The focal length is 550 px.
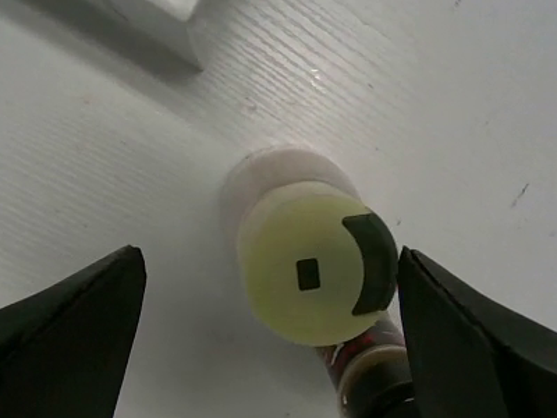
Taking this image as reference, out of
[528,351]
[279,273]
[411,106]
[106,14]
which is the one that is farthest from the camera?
[411,106]

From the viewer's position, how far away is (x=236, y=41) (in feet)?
0.817

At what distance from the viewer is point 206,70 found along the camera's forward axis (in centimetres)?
25.0

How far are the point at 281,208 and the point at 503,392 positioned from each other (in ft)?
0.302

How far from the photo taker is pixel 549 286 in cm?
28.5

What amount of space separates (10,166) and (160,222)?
0.072 metres

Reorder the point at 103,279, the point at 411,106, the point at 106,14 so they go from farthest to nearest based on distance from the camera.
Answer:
the point at 411,106, the point at 106,14, the point at 103,279

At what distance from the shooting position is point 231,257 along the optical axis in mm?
266

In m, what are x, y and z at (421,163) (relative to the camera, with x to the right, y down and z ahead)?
(0.070, -0.022, 0.267)

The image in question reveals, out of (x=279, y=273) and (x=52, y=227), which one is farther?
(x=52, y=227)

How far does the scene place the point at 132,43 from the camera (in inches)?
9.66

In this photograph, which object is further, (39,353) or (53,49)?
(53,49)

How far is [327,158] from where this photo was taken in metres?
0.262

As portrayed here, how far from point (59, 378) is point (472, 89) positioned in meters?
0.230

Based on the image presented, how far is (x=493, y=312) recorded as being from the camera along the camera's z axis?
0.099m

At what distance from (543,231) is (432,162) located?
2.84 inches

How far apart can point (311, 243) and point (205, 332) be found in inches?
5.16

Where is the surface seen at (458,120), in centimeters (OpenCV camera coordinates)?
(8.9, -4.4, 26.5)

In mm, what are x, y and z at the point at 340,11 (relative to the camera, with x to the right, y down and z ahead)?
(29, -92, 251)

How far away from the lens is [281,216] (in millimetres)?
158

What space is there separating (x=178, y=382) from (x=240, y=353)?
0.034m

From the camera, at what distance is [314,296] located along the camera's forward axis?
162mm

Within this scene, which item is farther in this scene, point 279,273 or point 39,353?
point 279,273
